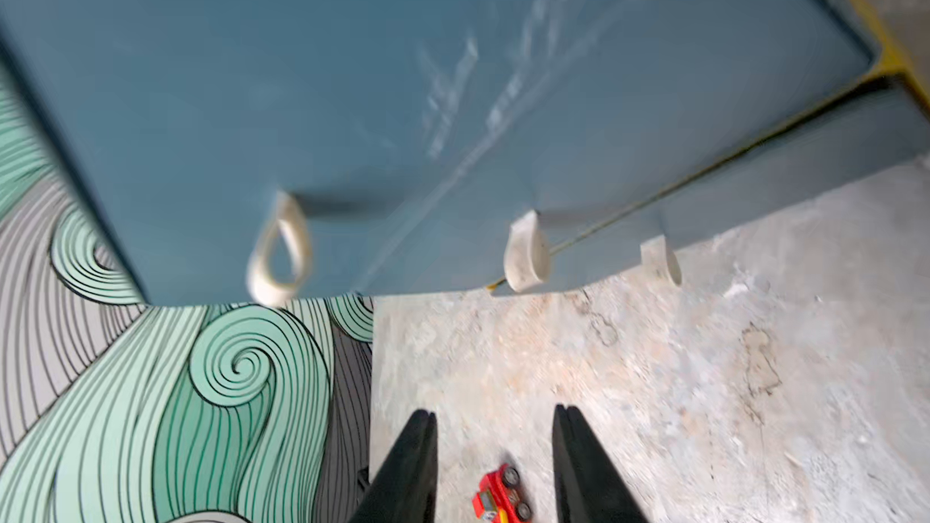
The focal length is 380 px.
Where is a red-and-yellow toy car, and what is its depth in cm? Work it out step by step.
Position in the image: (502, 499)
Opposite edges: (488, 522), (529, 508)
Size in pixels = √((529 − 488)² + (522 − 508)²) = 43 px
True size ≈ 3.2 cm
Depth = focal length × true size / size in pixels = 380 × 3.2 / 43 = 28.3 cm
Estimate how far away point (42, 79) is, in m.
0.05
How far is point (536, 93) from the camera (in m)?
0.06
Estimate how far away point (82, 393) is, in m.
0.51
